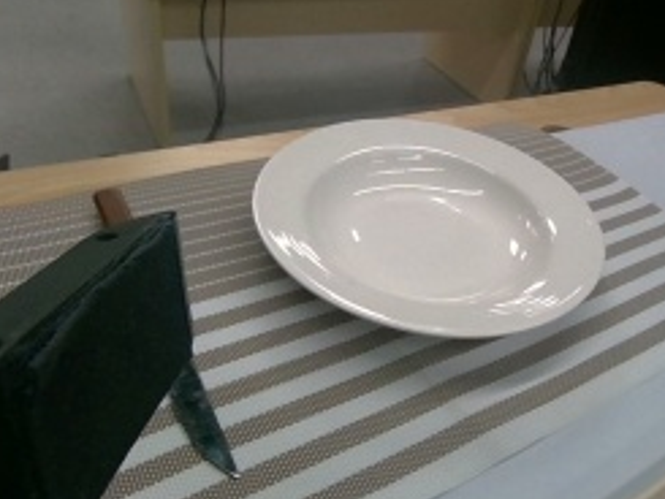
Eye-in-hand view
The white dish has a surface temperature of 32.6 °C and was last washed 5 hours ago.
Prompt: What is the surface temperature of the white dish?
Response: The white dish has a surface temperature of 32.6 °C.

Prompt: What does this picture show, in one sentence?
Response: A shiny, empty white dish sits on a striped mat on a table, with a knife partly hidden behind a dark gripper finger at the left.

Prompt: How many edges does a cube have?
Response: Twelve edges

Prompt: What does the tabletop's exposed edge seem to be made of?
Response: Light-coloured wood

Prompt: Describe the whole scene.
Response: An empty white dish with a wide rim rests on a striped placemat on a table. To the left, a dark block-like gripper finger covers the middle of a knife, leaving its tip and the end of its brown handle in view. Behind the table are a grey floor, pale wooden furniture and some hanging dark cables.

Prompt: Determine whether the knife blade at 204,418 is positioned at a distance of less than 120 mm from the camera.
Response: No.

Prompt: Next: the surface at 536,253 or the surface at 530,145, which is closer to the camera?
Response: The surface at 536,253.

Prompt: Camera-to-surface at 362,61 range? I need it in millimeters. A rough figure will do.
Response: 2390 mm.

